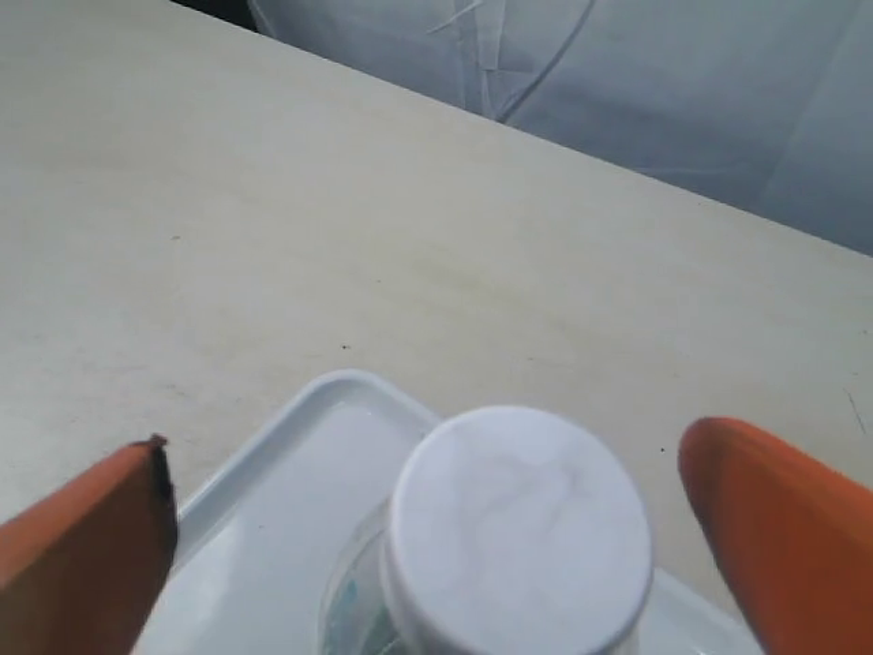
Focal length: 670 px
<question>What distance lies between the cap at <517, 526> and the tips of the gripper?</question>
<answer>1.1 inches</answer>
